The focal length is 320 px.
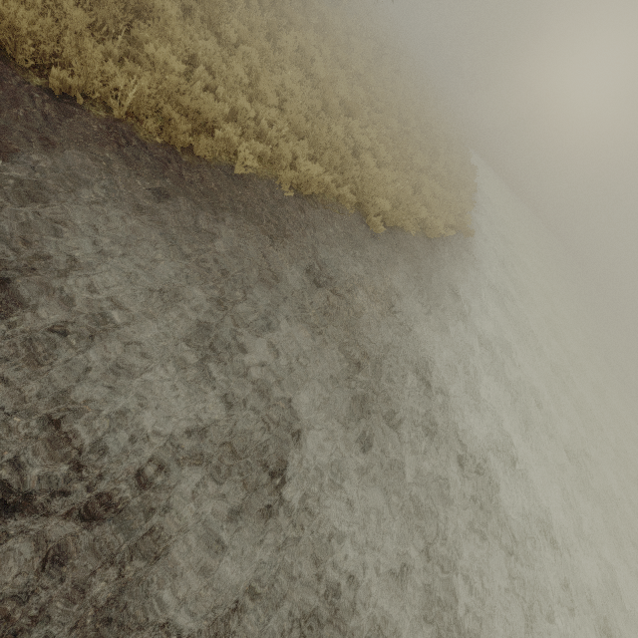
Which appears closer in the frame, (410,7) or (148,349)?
(148,349)

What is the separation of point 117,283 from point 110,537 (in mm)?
2662

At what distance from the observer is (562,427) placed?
486 inches

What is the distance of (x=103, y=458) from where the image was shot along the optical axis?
3.07 metres

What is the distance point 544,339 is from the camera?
55.7ft

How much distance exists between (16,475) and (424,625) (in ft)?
17.4

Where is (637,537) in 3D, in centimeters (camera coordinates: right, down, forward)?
(1196, 822, 1198)

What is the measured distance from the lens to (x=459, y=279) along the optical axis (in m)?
12.1

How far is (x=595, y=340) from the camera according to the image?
29172mm

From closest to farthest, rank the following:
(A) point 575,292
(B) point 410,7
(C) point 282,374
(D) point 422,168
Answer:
(C) point 282,374
(D) point 422,168
(A) point 575,292
(B) point 410,7

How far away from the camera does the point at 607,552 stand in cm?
967

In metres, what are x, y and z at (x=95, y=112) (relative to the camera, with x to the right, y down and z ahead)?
(-3.34, -3.08, 4.75)

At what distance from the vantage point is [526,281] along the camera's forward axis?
2108 cm

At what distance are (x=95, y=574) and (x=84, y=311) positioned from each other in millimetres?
2490

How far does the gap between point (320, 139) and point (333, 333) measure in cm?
554

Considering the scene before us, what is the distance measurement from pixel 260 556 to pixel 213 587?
552 millimetres

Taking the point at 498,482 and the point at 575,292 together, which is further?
the point at 575,292

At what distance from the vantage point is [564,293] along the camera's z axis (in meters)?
30.8

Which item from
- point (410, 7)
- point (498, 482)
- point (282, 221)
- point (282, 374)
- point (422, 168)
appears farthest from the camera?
point (410, 7)

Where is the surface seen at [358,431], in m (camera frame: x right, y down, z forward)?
(0.65, 1.86, 5.30)

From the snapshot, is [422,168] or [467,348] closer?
[467,348]
